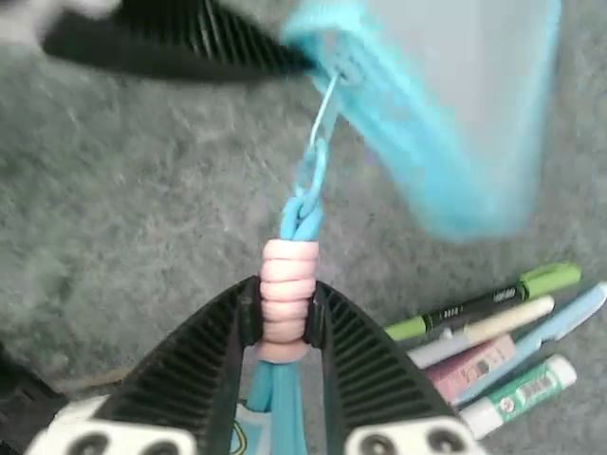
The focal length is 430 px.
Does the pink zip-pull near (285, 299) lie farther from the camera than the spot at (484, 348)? Nope.
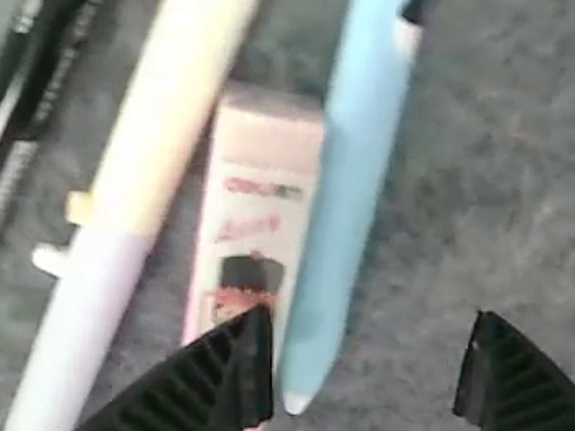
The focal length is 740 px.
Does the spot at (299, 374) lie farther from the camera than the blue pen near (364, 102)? Yep.
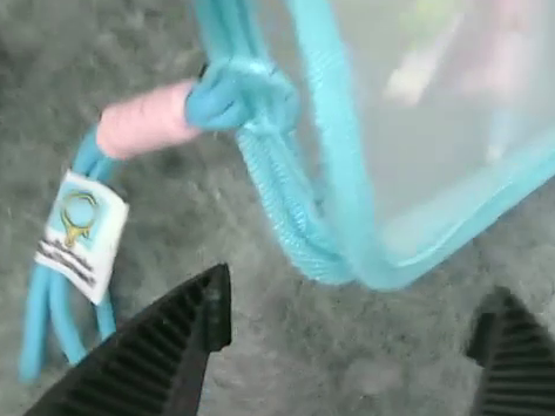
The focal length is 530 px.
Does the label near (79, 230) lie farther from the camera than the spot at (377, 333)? Nope.
